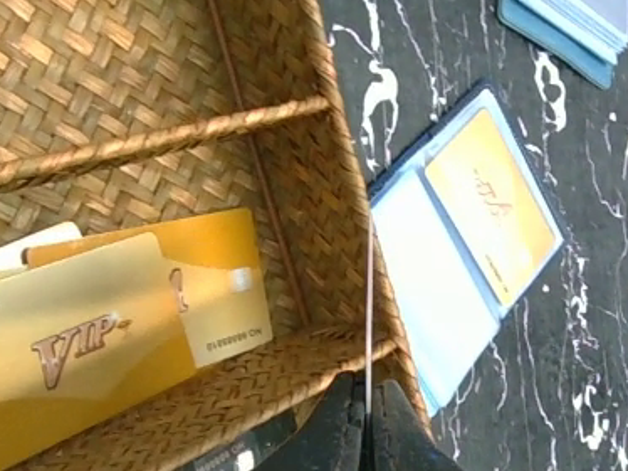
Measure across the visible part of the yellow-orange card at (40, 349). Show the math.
Real size: about 5.2 cm
Opposite edges: (17, 276), (69, 436)
Size in pixels = sqrt((69 - 17)^2 + (436 - 276)^2) = 168 px
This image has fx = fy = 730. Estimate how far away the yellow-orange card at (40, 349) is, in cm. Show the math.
Depth = focal length * real size / size in pixels = 730 * 5.2 / 168 = 22.6 cm
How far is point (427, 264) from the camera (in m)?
0.327
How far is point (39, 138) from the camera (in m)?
0.231
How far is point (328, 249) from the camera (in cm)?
26.8
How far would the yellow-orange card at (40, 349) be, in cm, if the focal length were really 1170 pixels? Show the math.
Depth = focal length * real size / size in pixels = 1170 * 5.2 / 168 = 36.2 cm
